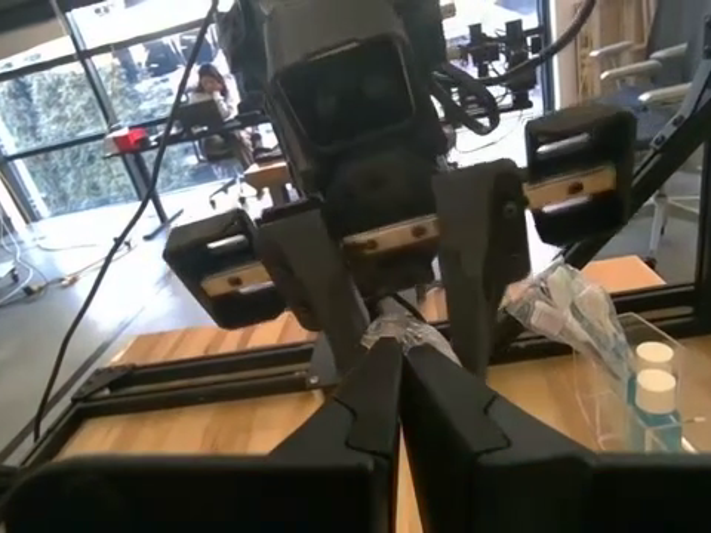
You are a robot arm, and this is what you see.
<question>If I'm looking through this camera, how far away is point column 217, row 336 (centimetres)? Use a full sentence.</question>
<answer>Point column 217, row 336 is at a depth of 70.1 cm.</answer>
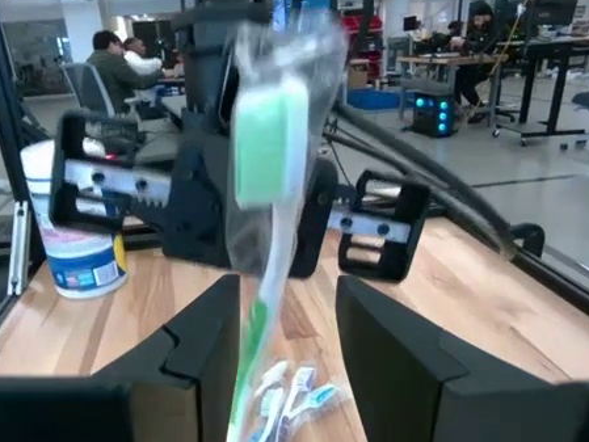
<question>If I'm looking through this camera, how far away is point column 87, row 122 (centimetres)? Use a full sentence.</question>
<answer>Point column 87, row 122 is at a depth of 19.3 cm.</answer>
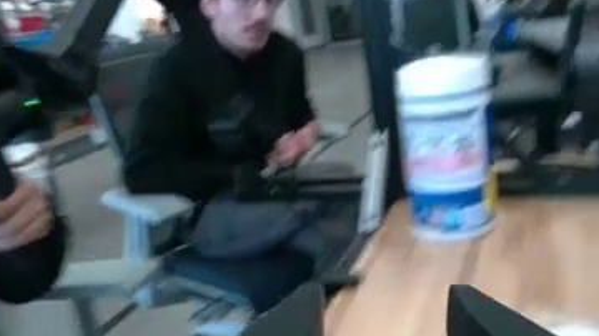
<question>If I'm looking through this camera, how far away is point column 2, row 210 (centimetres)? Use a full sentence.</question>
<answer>Point column 2, row 210 is at a depth of 55.4 cm.</answer>
